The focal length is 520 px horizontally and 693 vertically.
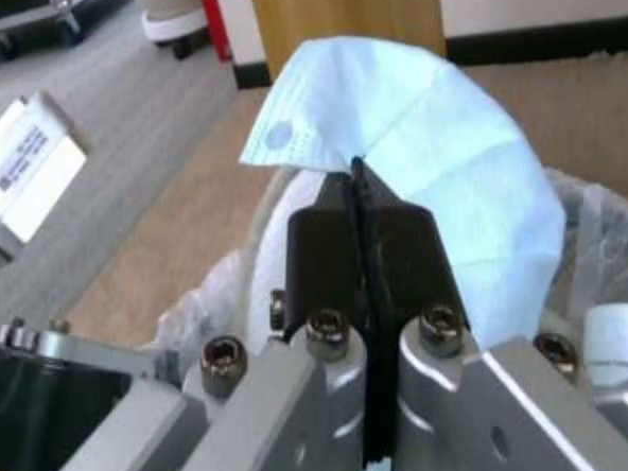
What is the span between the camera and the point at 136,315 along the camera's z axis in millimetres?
743

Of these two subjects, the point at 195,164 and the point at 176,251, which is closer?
the point at 176,251

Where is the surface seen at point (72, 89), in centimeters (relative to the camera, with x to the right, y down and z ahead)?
(-77.4, -35.2, 161.4)

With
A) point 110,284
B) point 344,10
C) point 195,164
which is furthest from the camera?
point 195,164

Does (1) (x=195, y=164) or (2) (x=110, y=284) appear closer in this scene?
(2) (x=110, y=284)

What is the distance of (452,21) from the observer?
959mm

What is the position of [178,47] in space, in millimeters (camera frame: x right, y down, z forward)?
(-423, -443, 1578)

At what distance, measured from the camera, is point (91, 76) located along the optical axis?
1.65 metres

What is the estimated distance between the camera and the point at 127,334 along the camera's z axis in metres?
0.72

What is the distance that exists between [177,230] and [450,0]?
0.58 metres

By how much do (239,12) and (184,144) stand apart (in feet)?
0.80

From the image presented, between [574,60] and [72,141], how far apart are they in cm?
95.1

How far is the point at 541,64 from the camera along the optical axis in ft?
3.07

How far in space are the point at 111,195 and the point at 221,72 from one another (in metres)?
0.42

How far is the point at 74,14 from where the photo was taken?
6.494ft

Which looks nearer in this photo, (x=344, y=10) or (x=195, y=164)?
(x=344, y=10)

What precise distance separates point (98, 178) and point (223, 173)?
36.8cm

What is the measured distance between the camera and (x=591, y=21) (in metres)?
0.87

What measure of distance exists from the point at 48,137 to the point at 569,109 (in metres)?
0.85

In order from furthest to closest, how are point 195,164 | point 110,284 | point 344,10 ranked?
1. point 195,164
2. point 110,284
3. point 344,10

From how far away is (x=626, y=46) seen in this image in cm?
86.7

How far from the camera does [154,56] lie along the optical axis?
5.295 feet

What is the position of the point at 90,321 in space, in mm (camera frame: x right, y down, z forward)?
(-335, 96, 769)
